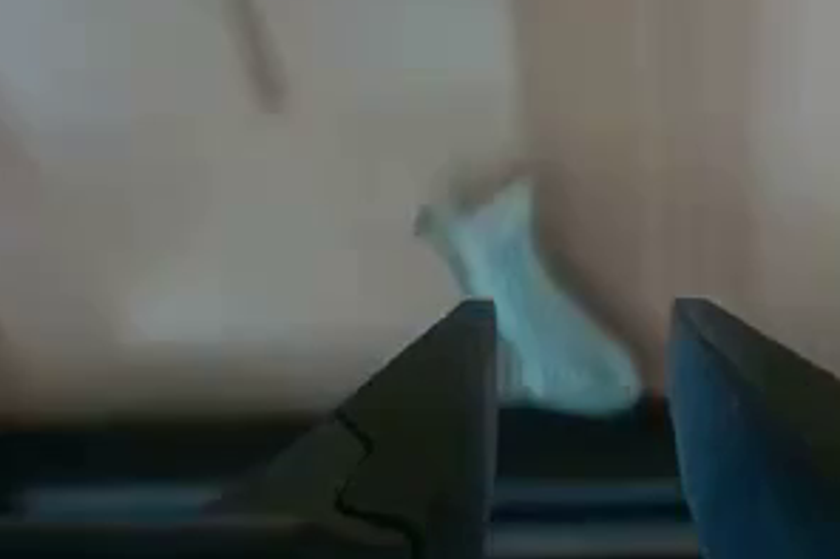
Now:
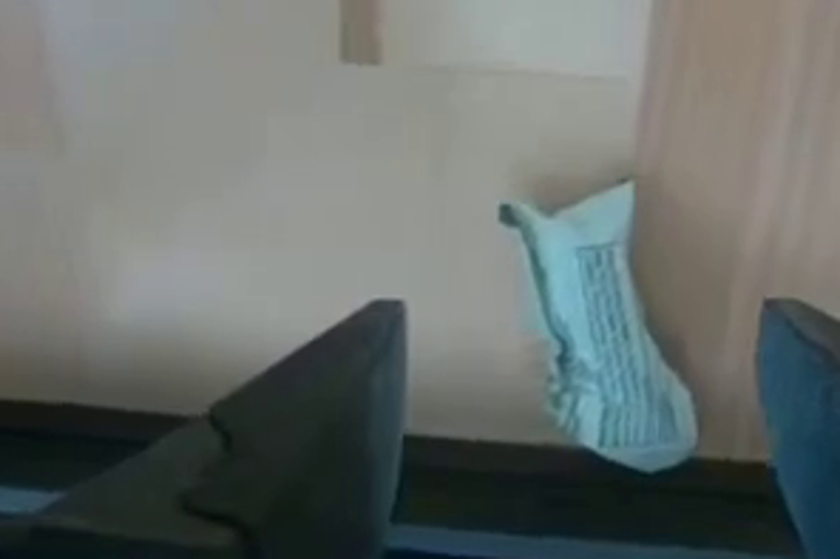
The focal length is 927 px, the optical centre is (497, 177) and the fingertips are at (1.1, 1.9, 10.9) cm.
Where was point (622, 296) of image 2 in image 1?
[539, 274]
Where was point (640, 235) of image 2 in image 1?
[545, 218]
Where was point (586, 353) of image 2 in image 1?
[517, 327]
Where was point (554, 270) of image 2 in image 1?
[475, 264]
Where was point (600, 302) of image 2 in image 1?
[520, 282]
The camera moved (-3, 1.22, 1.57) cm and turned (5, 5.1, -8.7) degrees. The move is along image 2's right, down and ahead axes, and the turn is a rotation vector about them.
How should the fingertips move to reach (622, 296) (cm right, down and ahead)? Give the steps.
Same point in image 1: (539, 274)
Lens distortion: small
Corrected for the turn = (539, 274) rotated by (-5, -5.1, 8.7) degrees = (435, 356)
Disparity in x = 435 - 622 = -187 px
Pixels from centre = 435 - 497 = -62 px
Depth = (focal length * move right - pixels from centre * move ahead) / disparity = (927 * (-3) - (-62) * 1.57) / (-187) = (-2781 - (-97.34)) / (-187) = -2683.66 / (-187) = 14.4 cm
Right of the camera = (x - centre x) * depth / focal length = (622 - 497) * 14.4 / 927 = 1.9 cm
Down from the camera = (y - centre y) * depth / focal length = (296 - 177) * 14.4 / 927 = 1.8 cm
From the fingertips = (right, down, depth) - fingertips = (1.9, 1.8, 14.4) - (1.1, 1.9, 10.9) = (0.8, -0.1, 3.5) cm
If I closed now, would that point be between the fingertips? no
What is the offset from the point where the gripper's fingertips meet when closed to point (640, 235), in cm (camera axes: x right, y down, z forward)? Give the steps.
Same point in image 1: (545, 218)
Lens distortion: small
Corrected for the turn = (545, 218) rotated by (-5, -5.1, 8.7) degrees = (450, 300)
Disparity in x = 450 - 640 = -190 px
Pixels from centre = 450 - 497 = -47 px
Depth = (focal length * move right - pixels from centre * move ahead) / disparity = (927 * (-3) - (-47) * 1.57) / (-190) = (-2781 - (-73.79)) / (-190) = -2707.21 / (-190) = 14.2 cm
Right of the camera = (x - centre x) * depth / focal length = (640 - 497) * 14.2 / 927 = 2.2 cm
Down from the camera = (y - centre y) * depth / focal length = (235 - 177) * 14.2 / 927 = 0.9 cm
From the fingertips = (right, down, depth) - fingertips = (2.2, 0.9, 14.2) - (1.1, 1.9, 10.9) = (1.1, -1.0, 3.3) cm
If I closed now, would that point be between the fingertips? no
